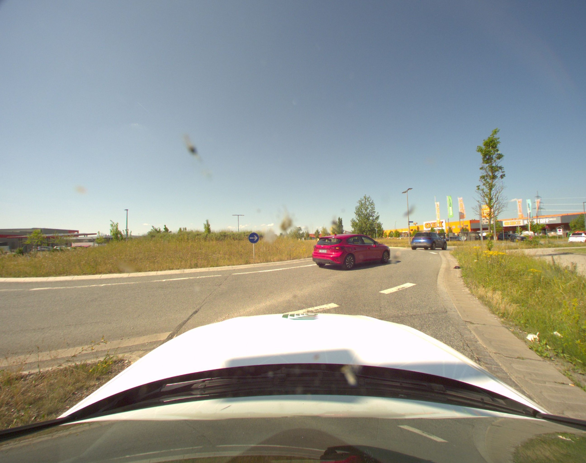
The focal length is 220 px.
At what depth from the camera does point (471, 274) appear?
7.15 metres

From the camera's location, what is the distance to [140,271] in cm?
927

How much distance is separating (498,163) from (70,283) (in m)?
19.0

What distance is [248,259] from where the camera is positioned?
11341 millimetres

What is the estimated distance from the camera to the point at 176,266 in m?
10.1

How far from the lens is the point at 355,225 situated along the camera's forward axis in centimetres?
4961

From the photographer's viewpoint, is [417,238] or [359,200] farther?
[359,200]

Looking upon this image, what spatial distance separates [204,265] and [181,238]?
7374 millimetres

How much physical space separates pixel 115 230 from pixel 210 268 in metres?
49.2

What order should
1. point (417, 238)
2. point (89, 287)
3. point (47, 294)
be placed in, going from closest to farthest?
point (47, 294) < point (89, 287) < point (417, 238)

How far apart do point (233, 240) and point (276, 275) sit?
30.9 ft

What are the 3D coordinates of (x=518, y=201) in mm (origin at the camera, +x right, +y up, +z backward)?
(52269, 6570, -51799)

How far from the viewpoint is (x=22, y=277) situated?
9.00m

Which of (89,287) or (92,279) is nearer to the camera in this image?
(89,287)

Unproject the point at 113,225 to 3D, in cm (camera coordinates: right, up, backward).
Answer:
(-3782, 104, -4522)

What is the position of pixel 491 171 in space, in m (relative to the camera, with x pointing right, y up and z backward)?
(9.69, 2.87, -10.94)

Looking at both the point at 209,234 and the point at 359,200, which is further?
the point at 359,200

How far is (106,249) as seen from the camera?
581 inches

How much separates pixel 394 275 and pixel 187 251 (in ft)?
37.3

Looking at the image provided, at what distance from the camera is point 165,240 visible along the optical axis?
13970 millimetres

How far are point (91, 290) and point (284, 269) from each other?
619 centimetres

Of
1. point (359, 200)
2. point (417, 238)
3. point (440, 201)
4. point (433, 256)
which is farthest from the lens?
point (359, 200)

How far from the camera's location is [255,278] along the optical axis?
7.61 metres
